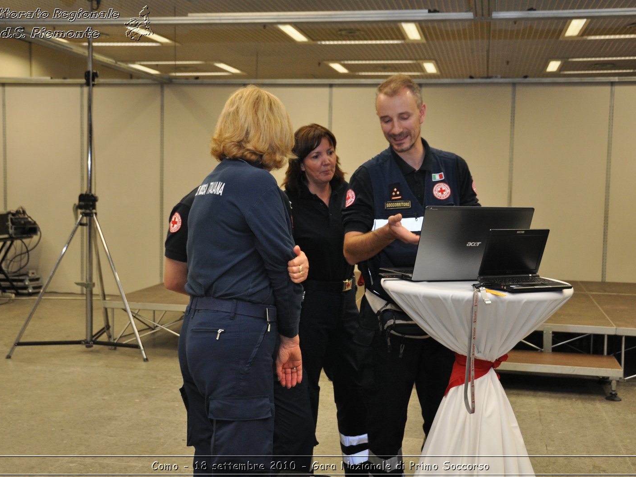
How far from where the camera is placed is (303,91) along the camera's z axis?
22.1 feet

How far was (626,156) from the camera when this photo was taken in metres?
6.14

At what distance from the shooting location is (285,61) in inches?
369

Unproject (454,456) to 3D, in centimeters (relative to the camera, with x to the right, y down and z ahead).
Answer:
(44, 70, 194)

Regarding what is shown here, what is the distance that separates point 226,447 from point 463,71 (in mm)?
8677

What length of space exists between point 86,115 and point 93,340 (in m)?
3.42

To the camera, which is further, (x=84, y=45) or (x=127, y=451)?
(x=84, y=45)

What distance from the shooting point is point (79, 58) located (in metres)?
9.66

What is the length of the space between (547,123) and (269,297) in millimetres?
5313

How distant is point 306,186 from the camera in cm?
278

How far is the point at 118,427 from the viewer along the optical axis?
3371 millimetres

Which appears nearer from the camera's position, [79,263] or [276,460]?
[276,460]

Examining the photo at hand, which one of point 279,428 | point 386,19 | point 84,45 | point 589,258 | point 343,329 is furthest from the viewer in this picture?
point 84,45

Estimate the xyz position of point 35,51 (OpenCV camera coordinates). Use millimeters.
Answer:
(-4325, -2868, 9294)

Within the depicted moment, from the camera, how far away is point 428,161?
229 cm

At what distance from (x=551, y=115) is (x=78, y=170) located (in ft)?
18.0

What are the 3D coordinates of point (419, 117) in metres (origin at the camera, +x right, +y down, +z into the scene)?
(0.38, -0.45, 2.24)

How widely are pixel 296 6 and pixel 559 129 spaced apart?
294 cm

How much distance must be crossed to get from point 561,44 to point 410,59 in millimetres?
2039

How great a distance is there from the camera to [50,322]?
5962 mm

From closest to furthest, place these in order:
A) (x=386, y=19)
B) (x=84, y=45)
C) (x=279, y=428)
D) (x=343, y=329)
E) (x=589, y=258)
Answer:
(x=279, y=428), (x=343, y=329), (x=386, y=19), (x=589, y=258), (x=84, y=45)

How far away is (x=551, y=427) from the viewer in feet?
11.4

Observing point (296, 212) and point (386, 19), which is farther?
point (386, 19)
